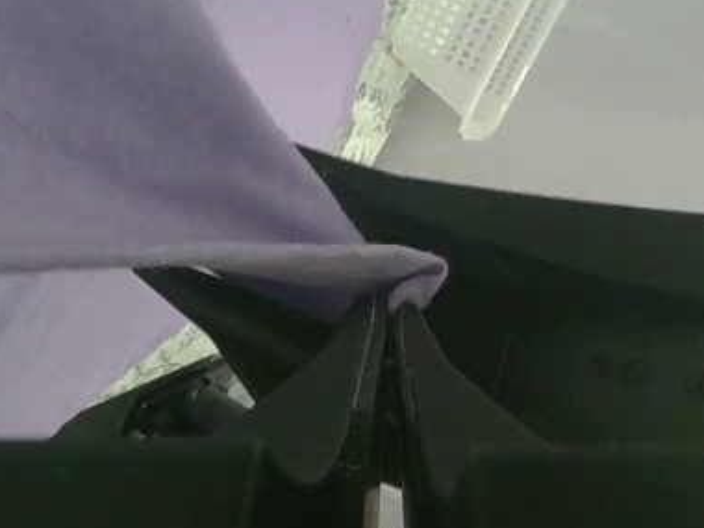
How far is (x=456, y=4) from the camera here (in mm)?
623

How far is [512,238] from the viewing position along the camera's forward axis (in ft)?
0.533

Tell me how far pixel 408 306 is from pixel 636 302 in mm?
62

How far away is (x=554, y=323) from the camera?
0.572 feet

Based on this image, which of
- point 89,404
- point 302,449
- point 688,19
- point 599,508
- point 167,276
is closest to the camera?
point 599,508

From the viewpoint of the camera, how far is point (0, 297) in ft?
1.135

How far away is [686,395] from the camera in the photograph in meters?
0.159

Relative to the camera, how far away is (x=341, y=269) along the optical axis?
13.9 cm

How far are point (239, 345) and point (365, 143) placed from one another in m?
0.658

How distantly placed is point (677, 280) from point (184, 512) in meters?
0.148

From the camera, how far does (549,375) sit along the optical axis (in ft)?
0.560

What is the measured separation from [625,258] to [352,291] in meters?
0.064

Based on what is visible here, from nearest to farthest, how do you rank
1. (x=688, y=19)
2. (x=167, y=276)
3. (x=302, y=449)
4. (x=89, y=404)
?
1. (x=302, y=449)
2. (x=167, y=276)
3. (x=89, y=404)
4. (x=688, y=19)

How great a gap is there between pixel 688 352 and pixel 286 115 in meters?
0.420

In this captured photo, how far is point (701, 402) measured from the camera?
0.158 meters

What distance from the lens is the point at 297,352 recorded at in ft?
0.483

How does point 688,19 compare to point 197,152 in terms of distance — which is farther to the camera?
point 688,19

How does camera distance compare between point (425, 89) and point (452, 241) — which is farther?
point (425, 89)

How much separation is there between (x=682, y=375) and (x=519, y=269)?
4.3 cm

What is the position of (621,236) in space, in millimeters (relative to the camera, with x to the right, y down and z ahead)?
(62, -6, 164)

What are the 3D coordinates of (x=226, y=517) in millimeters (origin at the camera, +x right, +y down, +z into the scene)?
(-5, 11, 33)

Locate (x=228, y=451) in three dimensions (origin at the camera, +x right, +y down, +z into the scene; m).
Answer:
(-0.006, 0.009, 0.035)

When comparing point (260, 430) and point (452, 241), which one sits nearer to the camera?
point (260, 430)
